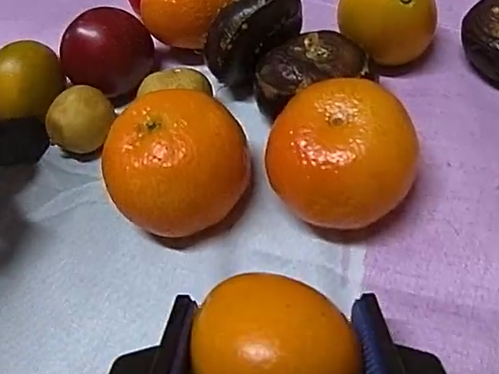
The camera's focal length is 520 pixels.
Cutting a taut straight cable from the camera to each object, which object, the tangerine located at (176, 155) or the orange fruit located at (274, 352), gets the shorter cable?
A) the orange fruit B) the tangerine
A
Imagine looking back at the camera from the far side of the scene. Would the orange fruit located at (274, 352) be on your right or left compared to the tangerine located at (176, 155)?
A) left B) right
A
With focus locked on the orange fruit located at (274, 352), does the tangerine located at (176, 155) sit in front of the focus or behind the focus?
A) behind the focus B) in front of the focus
A
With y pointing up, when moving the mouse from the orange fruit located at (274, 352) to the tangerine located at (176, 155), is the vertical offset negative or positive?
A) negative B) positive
B
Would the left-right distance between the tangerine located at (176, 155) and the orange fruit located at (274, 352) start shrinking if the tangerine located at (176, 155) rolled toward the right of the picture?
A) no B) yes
B
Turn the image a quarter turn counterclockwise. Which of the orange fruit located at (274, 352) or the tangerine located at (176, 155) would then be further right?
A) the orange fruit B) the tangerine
A
